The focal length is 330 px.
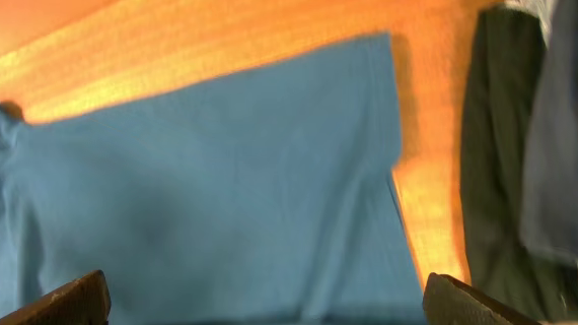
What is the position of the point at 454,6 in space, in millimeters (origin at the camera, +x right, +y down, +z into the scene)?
(148, -140, 302)

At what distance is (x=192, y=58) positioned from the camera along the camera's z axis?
36.7 cm

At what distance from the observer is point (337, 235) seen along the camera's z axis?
0.302 metres

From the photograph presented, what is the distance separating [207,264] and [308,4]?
285 millimetres

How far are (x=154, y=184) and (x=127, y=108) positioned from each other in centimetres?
10.1

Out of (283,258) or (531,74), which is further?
(283,258)

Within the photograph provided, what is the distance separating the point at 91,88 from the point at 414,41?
14.74 inches

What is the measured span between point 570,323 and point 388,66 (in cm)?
23.5

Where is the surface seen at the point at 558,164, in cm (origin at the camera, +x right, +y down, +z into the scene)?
(16.9, 0.1, 21.3)

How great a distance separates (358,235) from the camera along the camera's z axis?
29.7 cm

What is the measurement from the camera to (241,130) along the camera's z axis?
0.340m

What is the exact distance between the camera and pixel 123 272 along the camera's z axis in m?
0.355

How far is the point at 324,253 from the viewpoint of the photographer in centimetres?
30.3

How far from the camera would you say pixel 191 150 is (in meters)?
0.353

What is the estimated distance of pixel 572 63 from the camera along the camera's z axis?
0.211m

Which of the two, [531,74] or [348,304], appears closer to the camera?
[531,74]

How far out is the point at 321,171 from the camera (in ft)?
1.029

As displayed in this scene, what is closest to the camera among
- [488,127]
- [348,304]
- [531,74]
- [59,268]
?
[531,74]

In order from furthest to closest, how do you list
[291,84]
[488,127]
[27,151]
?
[27,151]
[291,84]
[488,127]

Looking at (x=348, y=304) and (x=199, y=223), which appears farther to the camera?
(x=199, y=223)

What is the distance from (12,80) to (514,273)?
620 mm

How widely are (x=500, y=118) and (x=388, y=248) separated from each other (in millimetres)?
135

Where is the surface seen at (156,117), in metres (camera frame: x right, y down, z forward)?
(-0.152, -0.052, 0.369)
